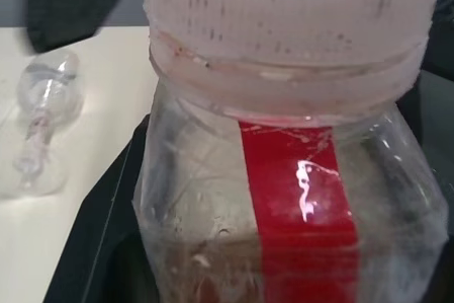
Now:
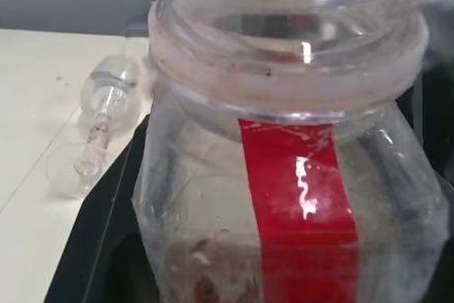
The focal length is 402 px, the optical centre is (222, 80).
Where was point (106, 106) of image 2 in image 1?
[45, 100]
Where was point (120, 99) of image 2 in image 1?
[60, 92]
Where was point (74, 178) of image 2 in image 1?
[15, 176]
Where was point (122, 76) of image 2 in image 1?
[61, 68]
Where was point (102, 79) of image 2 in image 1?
[39, 72]
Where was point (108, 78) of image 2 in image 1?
[45, 71]
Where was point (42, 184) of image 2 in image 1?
out of view
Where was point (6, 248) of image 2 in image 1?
out of view
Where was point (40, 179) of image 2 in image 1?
out of view
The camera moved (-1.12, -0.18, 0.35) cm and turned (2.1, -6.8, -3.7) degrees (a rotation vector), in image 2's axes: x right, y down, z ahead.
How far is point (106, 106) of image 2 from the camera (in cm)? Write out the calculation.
Match in image 1: (45, 100)
Lens distortion: small
With the camera's turn undone = (45, 100) rotated by (-2.1, 6.8, 3.7) degrees = (98, 104)
Parallax in x = 98 - 106 = -8 px, too small to triangulate
Depth ~ 40.6 cm
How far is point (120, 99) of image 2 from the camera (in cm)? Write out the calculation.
Match in image 1: (60, 92)
Lens distortion: small
With the camera's turn undone = (60, 92) rotated by (-2.1, 6.8, 3.7) degrees = (112, 97)
Parallax in x = 112 - 120 = -8 px, too small to triangulate
Depth ~ 41.4 cm
